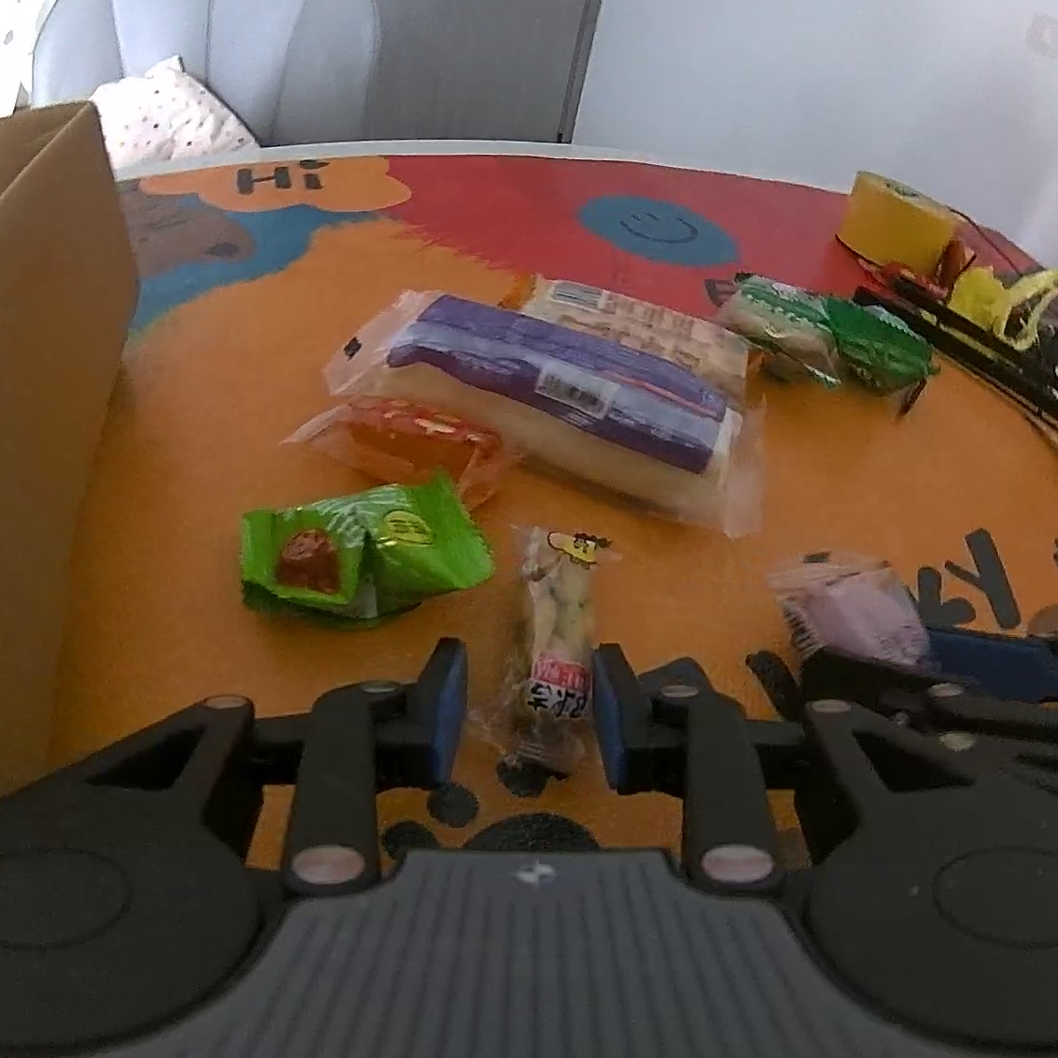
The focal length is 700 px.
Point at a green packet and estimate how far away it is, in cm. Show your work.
Position in the image: (366, 554)
Edges: (242, 581), (478, 530)
Size in pixels = sqrt((478 - 242)**2 + (581 - 530)**2) = 241 px
Real size ~ 6.0 cm
Depth = focal length * real size / size in pixels = 700 * 6.0 / 241 = 17.4 cm
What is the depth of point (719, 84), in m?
1.167
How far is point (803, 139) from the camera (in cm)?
98.4
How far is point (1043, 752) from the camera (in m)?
0.087
